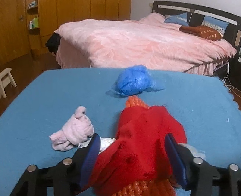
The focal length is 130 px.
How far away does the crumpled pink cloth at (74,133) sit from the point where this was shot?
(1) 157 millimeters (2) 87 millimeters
(1) 157 millimeters

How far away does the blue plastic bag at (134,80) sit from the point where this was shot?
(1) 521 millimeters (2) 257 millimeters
(2) 257 millimeters

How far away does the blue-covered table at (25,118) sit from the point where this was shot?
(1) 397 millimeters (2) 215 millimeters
(2) 215 millimeters

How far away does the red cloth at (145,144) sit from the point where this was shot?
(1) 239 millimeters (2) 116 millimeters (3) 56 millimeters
(2) 116 millimeters

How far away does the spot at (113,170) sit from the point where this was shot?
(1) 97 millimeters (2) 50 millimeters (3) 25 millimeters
(1) 97 millimeters

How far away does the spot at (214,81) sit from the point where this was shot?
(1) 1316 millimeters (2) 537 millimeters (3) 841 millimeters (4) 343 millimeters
(4) 343 millimeters

